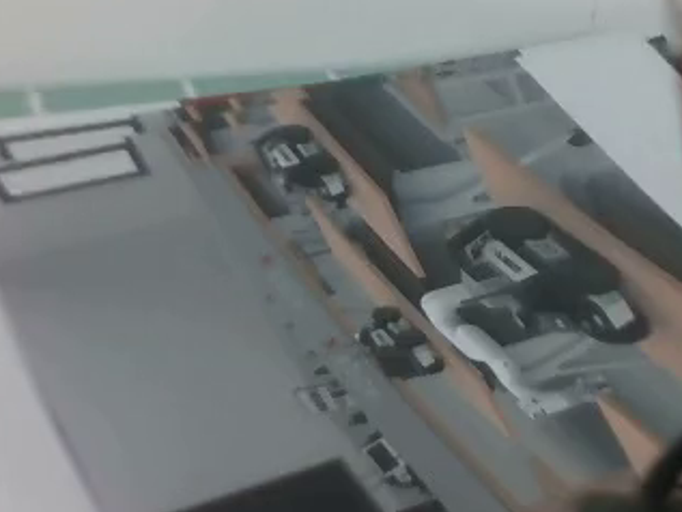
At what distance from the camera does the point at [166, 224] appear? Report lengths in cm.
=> The point at [166, 224] sits about 42.2 centimeters away.
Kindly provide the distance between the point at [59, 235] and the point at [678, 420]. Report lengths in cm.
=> Just about 19.7 centimeters.
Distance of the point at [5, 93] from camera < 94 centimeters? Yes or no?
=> yes
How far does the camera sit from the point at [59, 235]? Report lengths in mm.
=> It's about 413 millimeters away.
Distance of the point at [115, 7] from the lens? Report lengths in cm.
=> Looks like 46.0 centimeters.
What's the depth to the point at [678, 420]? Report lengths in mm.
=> The depth is 371 millimeters.
